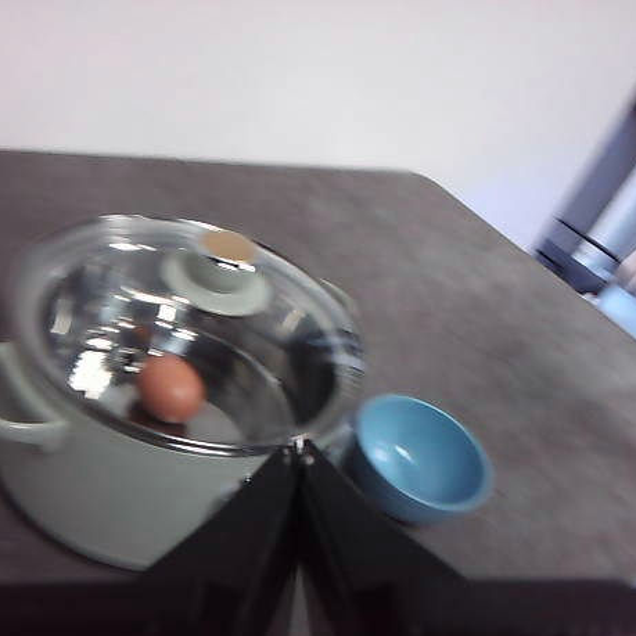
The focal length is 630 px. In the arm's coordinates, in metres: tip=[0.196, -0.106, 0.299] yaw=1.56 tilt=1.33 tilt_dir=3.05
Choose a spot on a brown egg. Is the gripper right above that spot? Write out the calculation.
Brown egg: at (171, 387)
Spot straight below the gripper: below the picture
Offset right in the picture ≈ -0.026 m
Offset up in the picture ≈ 0.266 m
Picture right, in the arm's axes = (cos(yaw), sin(yaw)) = (cos(1.56), sin(1.56)) = (0.011, 1.000)
Picture up, in the arm's axes = (-sin(yaw), cos(yaw)) = (-1.000, 0.011)
Move = offset right · picture right + offset up · picture up = -0.026 · (0.011, 1.000) + 0.266 · (-1.000, 0.011) = (-0.266, -0.023) m
Target = tip + move = (0.196, -0.106) + (-0.266, -0.023) = (-0.070, -0.129) m
Distance to move = √((-0.266)² + (-0.023)²) = 0.267 m
Lined up (within 0.02 m)? 0.267 ≥ 0.02, so no
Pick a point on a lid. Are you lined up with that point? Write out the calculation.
Lid: at (118, 291)
Spot straight below the gripper: below the picture
Offset right in the picture ≈ -0.082 m
Offset up in the picture ≈ 0.315 m
Picture right, in the arm's axes = (cos(yaw), sin(yaw)) = (cos(1.56), sin(1.56)) = (0.011, 1.000)
Picture up, in the arm's axes = (-sin(yaw), cos(yaw)) = (-1.000, 0.011)
Move = offset right · picture right + offset up · picture up = -0.082 · (0.011, 1.000) + 0.315 · (-1.000, 0.011) = (-0.316, -0.079) m
Target = tip + move = (0.196, -0.106) + (-0.316, -0.079) = (-0.120, -0.185) m
Distance to move = √((-0.316)² + (-0.079)²) = 0.326 m
Lined up (within 0.02 m)? 0.326 ≥ 0.02, so no
